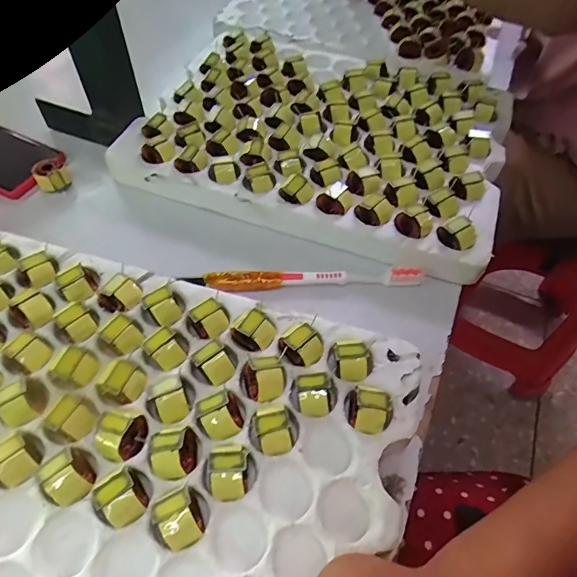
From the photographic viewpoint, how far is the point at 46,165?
44.4cm

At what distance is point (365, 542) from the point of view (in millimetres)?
260

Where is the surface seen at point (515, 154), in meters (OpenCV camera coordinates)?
(0.335, -0.198, 0.651)

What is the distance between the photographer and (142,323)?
340 mm

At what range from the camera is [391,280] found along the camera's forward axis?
396mm

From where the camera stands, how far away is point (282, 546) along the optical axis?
0.27 meters

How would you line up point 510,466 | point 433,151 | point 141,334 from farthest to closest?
point 510,466 > point 433,151 > point 141,334

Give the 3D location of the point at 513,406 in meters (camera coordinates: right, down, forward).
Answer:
(0.550, 0.290, 1.079)

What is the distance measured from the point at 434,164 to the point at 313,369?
0.24 meters

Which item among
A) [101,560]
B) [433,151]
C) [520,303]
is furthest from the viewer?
[520,303]

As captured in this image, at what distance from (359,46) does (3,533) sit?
641 millimetres

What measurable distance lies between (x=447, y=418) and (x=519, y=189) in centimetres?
59.5

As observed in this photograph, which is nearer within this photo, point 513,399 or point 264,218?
point 264,218

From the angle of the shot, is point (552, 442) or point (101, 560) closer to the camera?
point (101, 560)

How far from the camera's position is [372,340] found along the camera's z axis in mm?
332

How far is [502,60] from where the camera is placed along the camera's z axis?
2.108 ft

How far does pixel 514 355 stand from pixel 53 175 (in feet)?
3.23

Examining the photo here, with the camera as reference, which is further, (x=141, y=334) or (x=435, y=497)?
(x=435, y=497)

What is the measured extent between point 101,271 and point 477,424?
960 mm

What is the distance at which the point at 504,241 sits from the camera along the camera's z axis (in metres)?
0.77

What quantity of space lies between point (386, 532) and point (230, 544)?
9.6 cm

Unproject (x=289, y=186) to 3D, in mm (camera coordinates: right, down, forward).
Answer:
(1, -95, 410)

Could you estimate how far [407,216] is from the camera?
388mm
